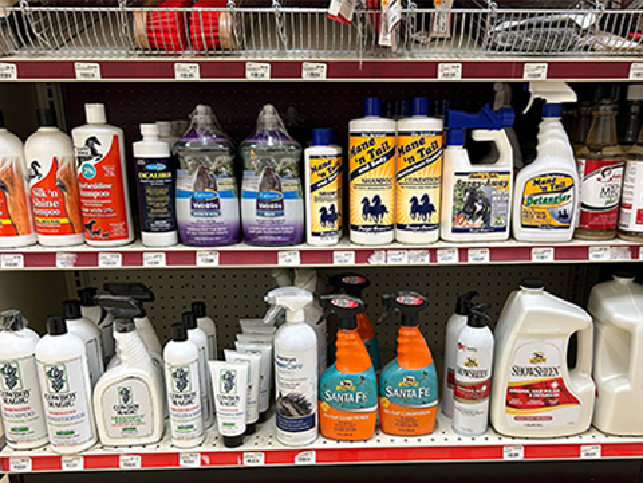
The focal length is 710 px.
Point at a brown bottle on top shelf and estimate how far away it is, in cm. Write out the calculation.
Location: (600, 176)
Endpoints: (596, 239), (604, 101)
Size in pixels = √((604 - 596)² + (239 - 101)²) = 138 px
Real size ≈ 23.6 cm
Distance from the camera = focal length · real size / size in pixels = 710 · 23.6 / 138 = 121.4 cm
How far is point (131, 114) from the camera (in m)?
1.438
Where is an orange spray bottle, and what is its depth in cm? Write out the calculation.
Location: (409, 374)
Endpoints: (409, 293), (409, 435)
Size in pixels = 435 - 293 = 142 px
Real size ≈ 25.1 cm
Distance from the camera = focal length · real size / size in pixels = 710 · 25.1 / 142 = 125.5 cm
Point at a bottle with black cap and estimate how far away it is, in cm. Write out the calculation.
Location: (54, 184)
Endpoints: (43, 109), (62, 246)
Size in pixels = √((62 - 43)² + (246 - 109)²) = 138 px
Real size ≈ 23.2 cm
Distance from the camera = focal length · real size / size in pixels = 710 · 23.2 / 138 = 119.4 cm
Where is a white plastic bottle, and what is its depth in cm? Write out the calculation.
Location: (295, 369)
Endpoints: (291, 287), (299, 446)
Size in pixels = √((299 - 291)² + (446 - 287)²) = 159 px
Real size ≈ 27.3 cm
Distance from the camera = focal length · real size / size in pixels = 710 · 27.3 / 159 = 121.9 cm
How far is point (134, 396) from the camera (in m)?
1.250
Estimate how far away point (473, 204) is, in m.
1.218
